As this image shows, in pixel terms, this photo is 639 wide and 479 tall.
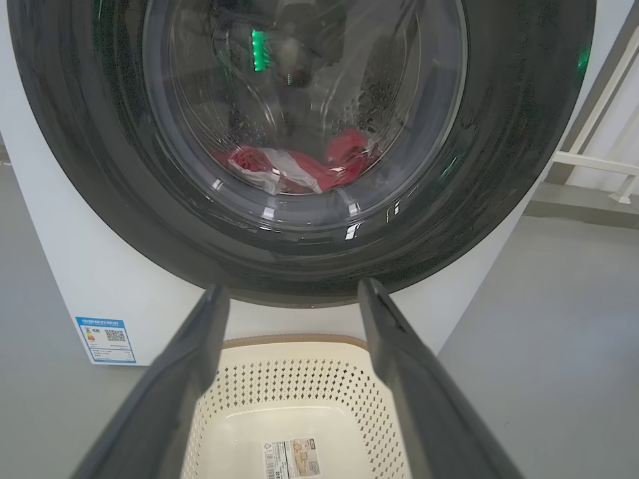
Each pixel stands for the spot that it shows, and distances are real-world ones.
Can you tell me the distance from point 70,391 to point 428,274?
54.1 cm

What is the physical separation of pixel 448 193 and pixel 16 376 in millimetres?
661

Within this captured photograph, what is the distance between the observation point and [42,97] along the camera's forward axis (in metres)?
0.242

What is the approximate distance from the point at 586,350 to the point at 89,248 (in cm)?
95.5

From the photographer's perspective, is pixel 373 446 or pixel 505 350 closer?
pixel 373 446

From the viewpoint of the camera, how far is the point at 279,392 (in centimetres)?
49.8

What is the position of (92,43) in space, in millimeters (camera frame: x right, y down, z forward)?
(-181, -156, 239)

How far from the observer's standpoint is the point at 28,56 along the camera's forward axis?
224 mm

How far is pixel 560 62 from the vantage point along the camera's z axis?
265 millimetres

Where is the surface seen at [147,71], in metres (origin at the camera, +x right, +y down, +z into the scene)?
(-0.154, -0.151, 0.276)

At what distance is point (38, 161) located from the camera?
0.955ft

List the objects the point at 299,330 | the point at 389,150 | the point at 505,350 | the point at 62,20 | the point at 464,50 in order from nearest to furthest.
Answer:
the point at 62,20, the point at 464,50, the point at 389,150, the point at 299,330, the point at 505,350

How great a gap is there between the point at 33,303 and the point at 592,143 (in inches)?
68.69

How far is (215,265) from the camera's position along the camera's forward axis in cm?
35.4

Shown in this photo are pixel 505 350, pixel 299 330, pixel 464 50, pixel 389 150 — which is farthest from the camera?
pixel 505 350

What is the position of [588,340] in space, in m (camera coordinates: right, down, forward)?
(0.615, 0.231, 0.754)

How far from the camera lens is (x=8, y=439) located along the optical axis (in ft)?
1.297

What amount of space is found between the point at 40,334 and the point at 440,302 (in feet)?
2.168

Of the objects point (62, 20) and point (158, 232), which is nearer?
point (62, 20)

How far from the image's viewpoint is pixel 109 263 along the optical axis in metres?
0.373

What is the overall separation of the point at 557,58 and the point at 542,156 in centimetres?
8.5

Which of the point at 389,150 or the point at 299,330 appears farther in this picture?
the point at 299,330

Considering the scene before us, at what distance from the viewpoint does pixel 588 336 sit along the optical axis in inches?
30.11
